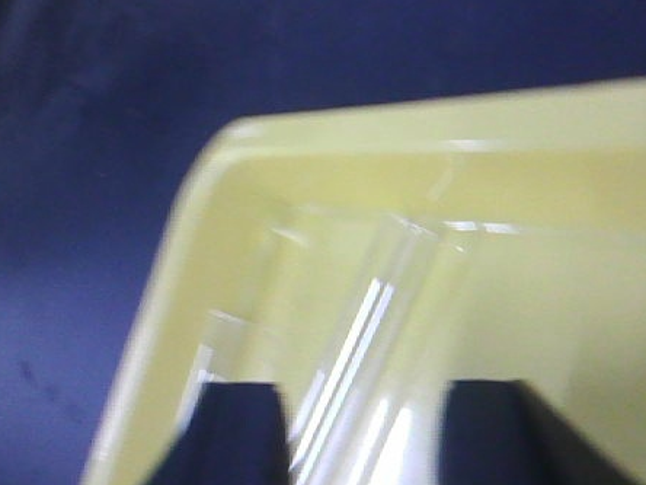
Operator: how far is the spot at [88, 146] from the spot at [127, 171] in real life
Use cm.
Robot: My estimate is 8.8 cm.
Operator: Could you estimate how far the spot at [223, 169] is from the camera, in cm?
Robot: Around 28.2 cm.
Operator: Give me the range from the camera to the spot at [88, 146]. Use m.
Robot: The spot at [88, 146] sits about 0.514 m away.
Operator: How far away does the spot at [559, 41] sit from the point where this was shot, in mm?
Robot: Roughly 212 mm.
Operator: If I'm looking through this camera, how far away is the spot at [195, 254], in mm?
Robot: About 282 mm.
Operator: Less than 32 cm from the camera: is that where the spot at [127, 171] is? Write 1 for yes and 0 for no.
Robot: 0
